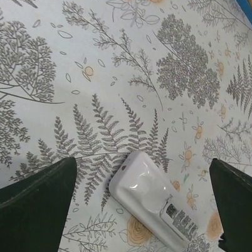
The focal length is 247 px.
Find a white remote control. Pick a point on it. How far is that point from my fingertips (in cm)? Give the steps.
Where the fingertips would meet: at (143, 164), depth ≈ 14.9 cm
White remote control: at (153, 208), depth ≈ 23.1 cm
Ahead = object depth - fingertip depth = 23.1 - 14.9 = 8.2 cm
Right of the fingertips ≈ 0.9 cm
Down from the fingertips ≈ 5.1 cm
Straight-line distance = √(ahead² + right² + down²) = √(8.2² + 0.9² + 5.1²) = 9.7 cm
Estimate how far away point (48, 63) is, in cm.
17.8
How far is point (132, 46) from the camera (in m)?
0.228
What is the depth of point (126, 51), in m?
0.224
